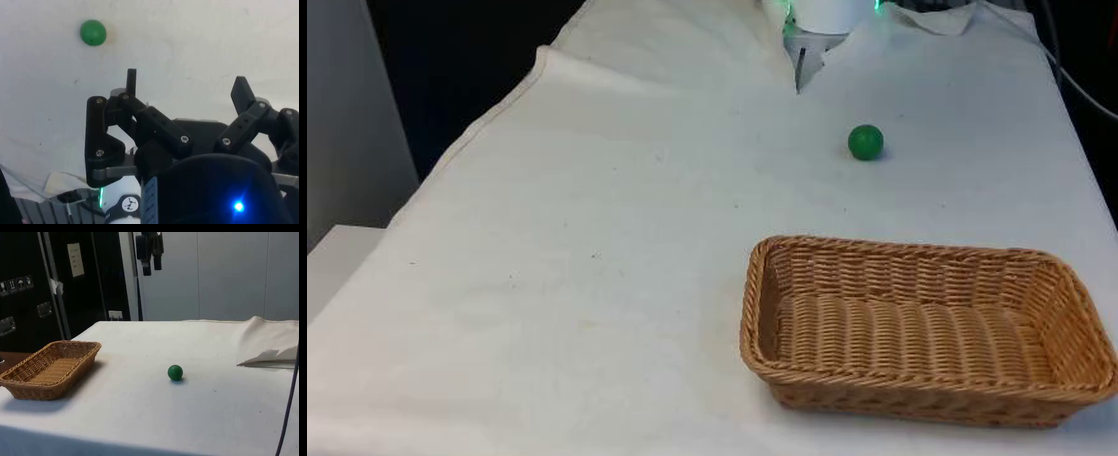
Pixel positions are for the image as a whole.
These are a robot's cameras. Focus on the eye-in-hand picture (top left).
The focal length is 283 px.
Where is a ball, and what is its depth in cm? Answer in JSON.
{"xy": [93, 32], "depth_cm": 47.1}
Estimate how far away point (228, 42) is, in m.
0.527
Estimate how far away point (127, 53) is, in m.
0.538
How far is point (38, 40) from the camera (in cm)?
51.9
